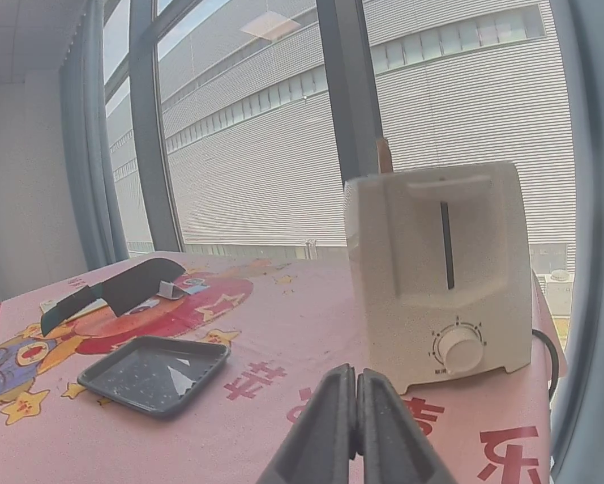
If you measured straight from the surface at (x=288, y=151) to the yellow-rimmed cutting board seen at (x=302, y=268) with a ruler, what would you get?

yellow-rimmed cutting board not visible

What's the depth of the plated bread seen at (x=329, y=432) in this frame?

no plated bread in this image

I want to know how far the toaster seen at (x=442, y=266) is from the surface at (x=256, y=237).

115.5 cm

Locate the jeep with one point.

no jeep in this image

